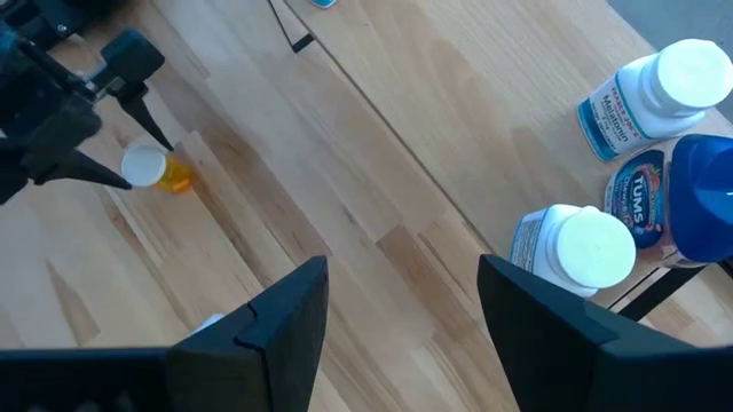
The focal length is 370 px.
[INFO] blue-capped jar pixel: [693, 188]
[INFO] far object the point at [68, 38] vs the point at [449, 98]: point at [68, 38]
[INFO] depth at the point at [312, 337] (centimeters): 8.5
